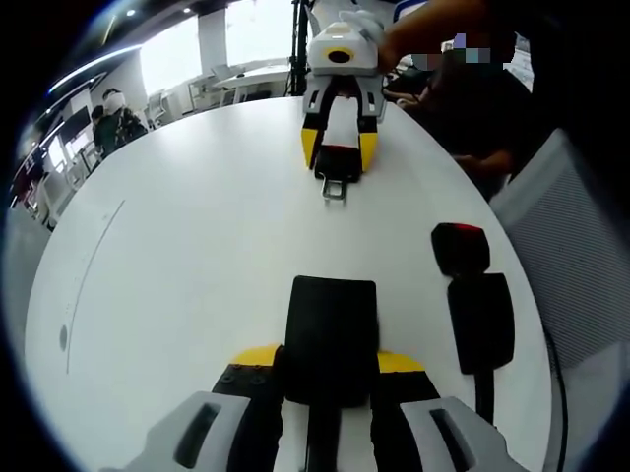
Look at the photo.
Q1. Is the gap between the camera and the point at (x=424, y=184) smaller than 10cm?
A1. no

Q2. From where the camera stands, is the point at (x=395, y=283) or the point at (x=315, y=81) closer?
A2. the point at (x=395, y=283)

Q3. From the camera's viewpoint, is the point at (x=241, y=164) closer in than the point at (x=248, y=270)?
A3. no

